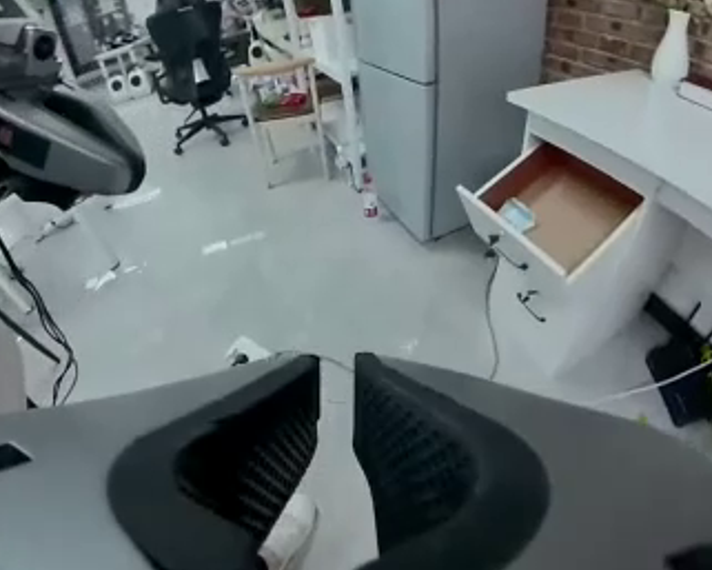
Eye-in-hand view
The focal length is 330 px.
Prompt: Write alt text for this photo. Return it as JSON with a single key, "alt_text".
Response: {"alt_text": "View past dark gripper jaws of a room with a white desk with an open drawer, a grey refrigerator, a brick wall and chairs in the background."}

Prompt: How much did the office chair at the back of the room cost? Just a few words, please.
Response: Can't tell from the photo

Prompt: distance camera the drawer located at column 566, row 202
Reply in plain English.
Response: The depth is 0.81 m.

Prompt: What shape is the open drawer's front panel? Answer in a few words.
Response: A flat rectangle

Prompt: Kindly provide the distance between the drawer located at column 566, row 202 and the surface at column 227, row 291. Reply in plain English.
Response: Roughly 1.34 m.

